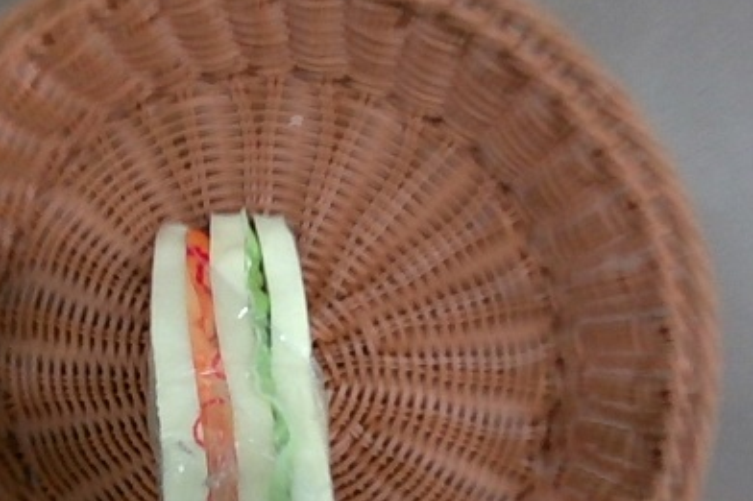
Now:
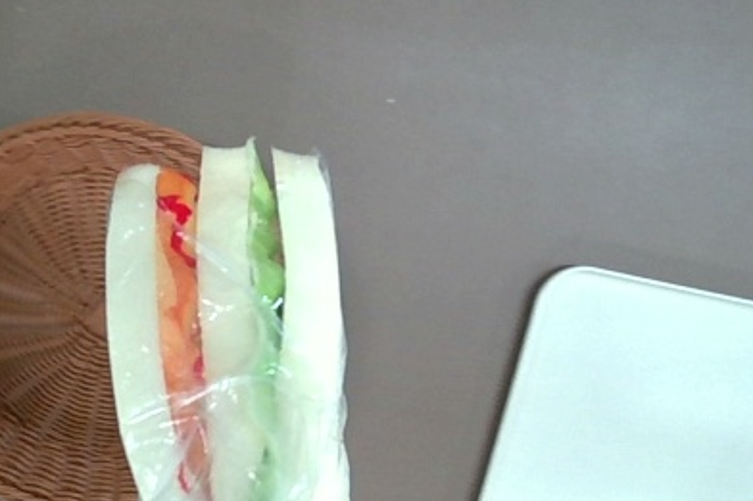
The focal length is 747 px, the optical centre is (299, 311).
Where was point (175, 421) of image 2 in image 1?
moved
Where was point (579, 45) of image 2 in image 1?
out of view
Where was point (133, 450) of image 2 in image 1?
moved
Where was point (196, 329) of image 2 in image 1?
moved
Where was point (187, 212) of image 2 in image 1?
moved
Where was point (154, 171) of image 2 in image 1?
moved
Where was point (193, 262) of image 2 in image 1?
moved
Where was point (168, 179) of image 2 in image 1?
moved
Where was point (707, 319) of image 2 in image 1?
out of view
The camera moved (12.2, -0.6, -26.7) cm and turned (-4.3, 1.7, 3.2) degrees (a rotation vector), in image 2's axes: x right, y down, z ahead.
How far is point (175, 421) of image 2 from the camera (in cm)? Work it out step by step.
Same point in image 1: it moved, so can't triangulate
Depth ≈ 14.3 cm
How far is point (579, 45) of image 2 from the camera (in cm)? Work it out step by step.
Same point in image 1: out of view, so can't triangulate
Depth ≈ 52.4 cm
